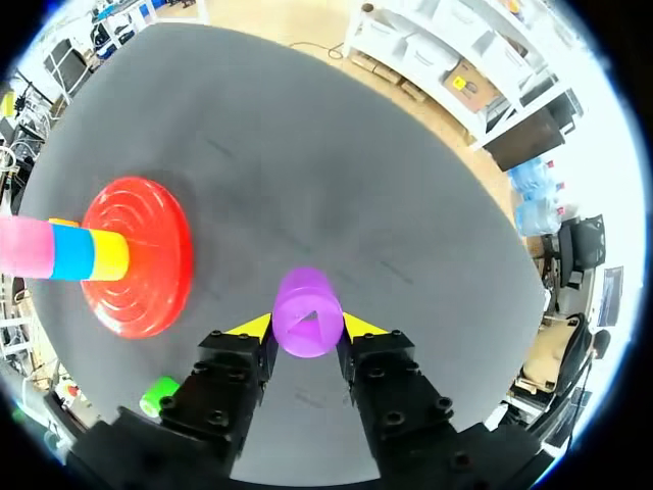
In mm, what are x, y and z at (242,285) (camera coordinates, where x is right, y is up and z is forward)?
(-65, -43, 186)

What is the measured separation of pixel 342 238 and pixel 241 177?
0.373ft

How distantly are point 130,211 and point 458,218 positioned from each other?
1.198 feet

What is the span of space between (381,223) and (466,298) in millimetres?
152

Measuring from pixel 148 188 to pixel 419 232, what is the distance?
284 mm

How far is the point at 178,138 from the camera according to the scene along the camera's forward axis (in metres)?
0.192

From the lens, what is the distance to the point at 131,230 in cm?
15.5

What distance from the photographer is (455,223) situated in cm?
21.8

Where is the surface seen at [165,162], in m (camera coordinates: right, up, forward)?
(-0.165, 0.084, 0.188)

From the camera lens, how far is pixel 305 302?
86 millimetres

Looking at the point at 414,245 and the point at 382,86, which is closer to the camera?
the point at 414,245

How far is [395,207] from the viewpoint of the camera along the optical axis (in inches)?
8.26

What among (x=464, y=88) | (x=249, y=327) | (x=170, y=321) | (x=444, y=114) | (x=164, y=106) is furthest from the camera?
(x=444, y=114)

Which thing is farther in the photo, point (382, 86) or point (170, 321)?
point (382, 86)

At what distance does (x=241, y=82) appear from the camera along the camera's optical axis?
20.8 centimetres

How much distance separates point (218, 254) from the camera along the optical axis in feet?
0.612

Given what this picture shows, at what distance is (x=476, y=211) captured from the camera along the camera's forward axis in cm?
22.5
